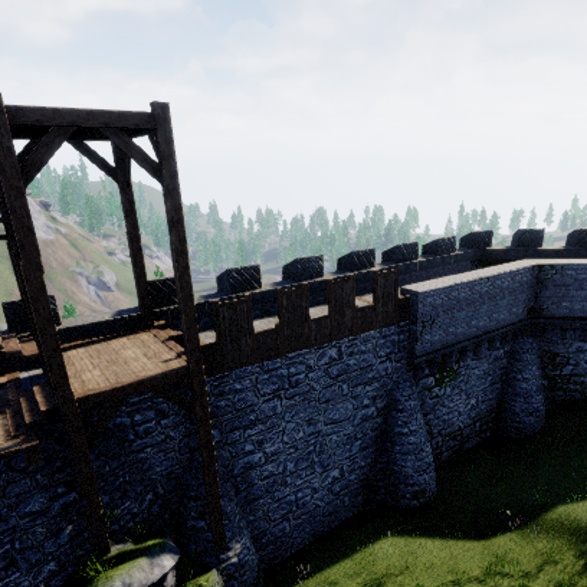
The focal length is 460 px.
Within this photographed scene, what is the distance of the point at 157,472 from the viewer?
43.0 feet

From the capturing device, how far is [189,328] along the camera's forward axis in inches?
456

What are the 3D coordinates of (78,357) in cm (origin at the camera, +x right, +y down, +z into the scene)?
(-583, 185, 1304)

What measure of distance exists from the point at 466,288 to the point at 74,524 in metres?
15.5

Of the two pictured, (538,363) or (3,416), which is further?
(538,363)

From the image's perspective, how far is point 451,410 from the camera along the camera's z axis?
20.3 meters

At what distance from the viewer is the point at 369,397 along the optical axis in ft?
56.5

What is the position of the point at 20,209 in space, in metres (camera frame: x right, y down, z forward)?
(-5.08, -1.50, 9.40)

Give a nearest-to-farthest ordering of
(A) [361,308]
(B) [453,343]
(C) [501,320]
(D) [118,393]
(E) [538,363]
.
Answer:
(D) [118,393] → (A) [361,308] → (B) [453,343] → (C) [501,320] → (E) [538,363]

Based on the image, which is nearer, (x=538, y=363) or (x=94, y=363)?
(x=94, y=363)

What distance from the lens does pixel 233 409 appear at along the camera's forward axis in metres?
14.1

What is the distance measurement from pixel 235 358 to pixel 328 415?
461 cm

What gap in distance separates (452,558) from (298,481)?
6009 millimetres

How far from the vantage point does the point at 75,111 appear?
968cm

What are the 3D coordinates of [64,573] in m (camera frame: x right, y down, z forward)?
(-5.44, 6.73, 10.80)

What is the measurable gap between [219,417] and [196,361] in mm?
2908

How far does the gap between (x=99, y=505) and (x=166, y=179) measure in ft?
25.8

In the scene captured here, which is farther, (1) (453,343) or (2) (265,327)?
(1) (453,343)

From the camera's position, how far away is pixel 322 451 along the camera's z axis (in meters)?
16.4

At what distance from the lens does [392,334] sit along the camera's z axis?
1725 centimetres

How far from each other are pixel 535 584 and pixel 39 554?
13654mm

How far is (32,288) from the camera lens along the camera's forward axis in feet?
31.8

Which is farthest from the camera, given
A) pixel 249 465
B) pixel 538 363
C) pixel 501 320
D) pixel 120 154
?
pixel 538 363
